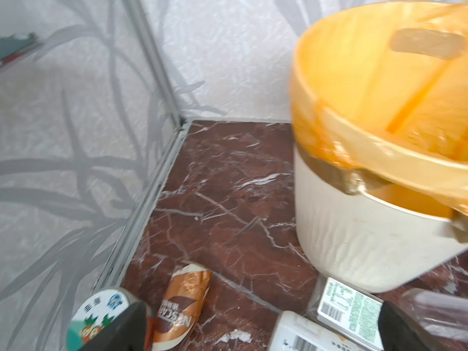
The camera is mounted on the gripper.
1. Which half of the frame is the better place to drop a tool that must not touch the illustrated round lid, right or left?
right
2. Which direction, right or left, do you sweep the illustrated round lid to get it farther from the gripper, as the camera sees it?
left
